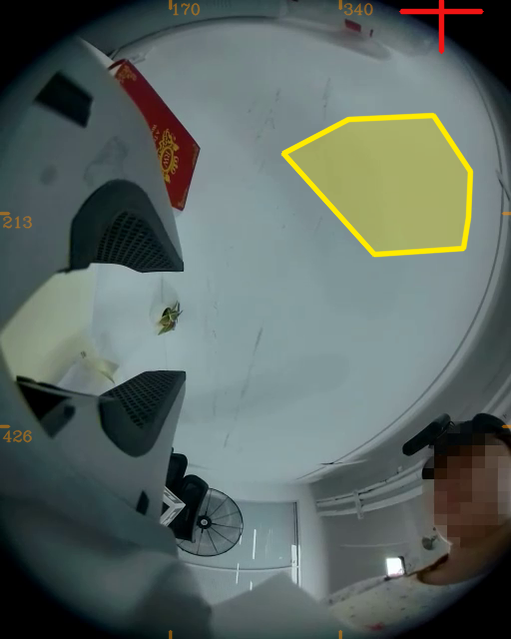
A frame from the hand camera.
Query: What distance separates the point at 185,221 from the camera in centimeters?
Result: 30.1 cm
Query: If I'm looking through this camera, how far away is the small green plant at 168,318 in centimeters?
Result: 35.2 cm
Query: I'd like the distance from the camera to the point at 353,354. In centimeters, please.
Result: 45.2 cm
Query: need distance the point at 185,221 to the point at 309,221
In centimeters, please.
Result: 29.2 cm
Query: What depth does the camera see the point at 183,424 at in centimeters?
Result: 73.2 cm
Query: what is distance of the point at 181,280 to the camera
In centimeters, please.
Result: 36.8 cm
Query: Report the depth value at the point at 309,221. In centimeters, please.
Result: 29.4 cm
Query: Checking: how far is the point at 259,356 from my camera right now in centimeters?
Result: 46.7 cm
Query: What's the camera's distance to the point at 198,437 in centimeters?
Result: 80.5 cm
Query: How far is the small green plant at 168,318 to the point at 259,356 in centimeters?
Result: 29.0 cm
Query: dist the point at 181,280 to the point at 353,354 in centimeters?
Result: 58.2 cm
